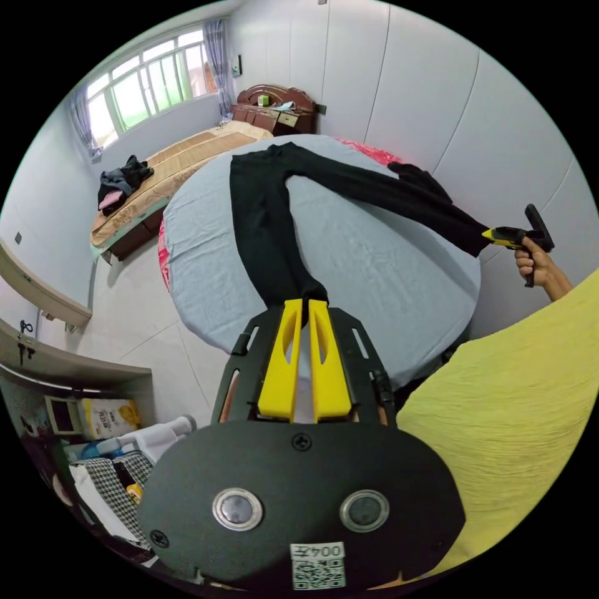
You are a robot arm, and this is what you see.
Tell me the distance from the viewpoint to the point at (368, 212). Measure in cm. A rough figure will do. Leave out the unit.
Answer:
61
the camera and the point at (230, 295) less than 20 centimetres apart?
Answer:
Nope
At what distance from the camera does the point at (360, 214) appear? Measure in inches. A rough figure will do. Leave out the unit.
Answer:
24
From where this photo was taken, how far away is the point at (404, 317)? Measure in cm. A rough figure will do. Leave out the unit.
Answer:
45
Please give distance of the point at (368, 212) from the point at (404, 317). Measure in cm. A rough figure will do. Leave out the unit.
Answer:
43
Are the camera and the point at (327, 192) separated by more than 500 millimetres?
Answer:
Yep
